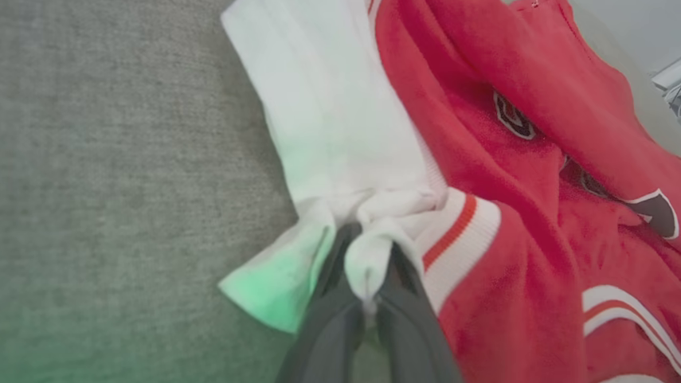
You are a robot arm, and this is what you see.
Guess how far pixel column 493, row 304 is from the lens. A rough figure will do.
about 0.10m
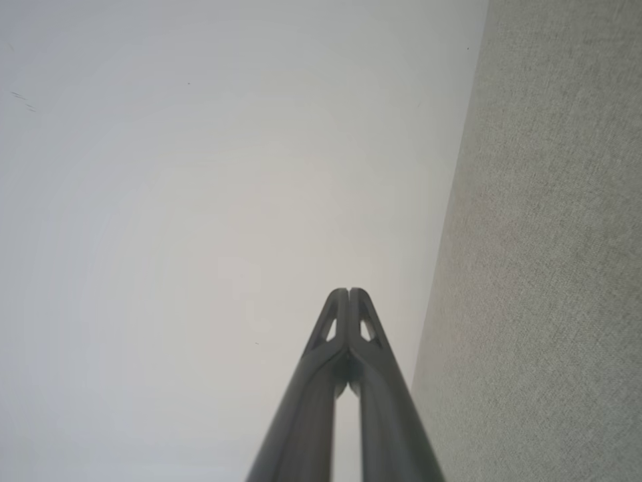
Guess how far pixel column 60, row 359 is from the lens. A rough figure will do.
about 0.70m
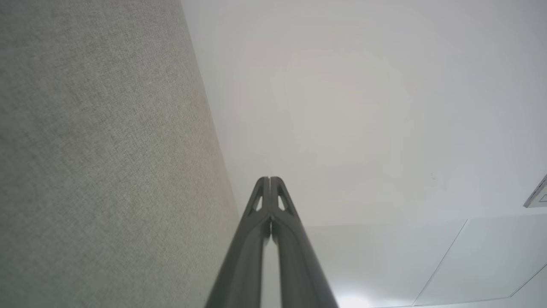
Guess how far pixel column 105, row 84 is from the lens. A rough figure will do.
about 0.16m
